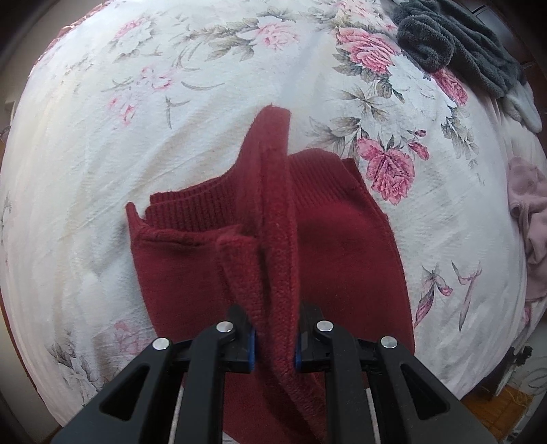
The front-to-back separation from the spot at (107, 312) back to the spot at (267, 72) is 36 millimetres.
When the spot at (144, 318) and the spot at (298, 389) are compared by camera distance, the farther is the spot at (144, 318).
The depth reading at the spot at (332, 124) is 235 millimetres.
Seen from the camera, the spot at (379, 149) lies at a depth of 231 millimetres.
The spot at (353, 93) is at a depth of 235 millimetres.
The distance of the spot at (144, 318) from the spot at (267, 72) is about 372 millimetres.
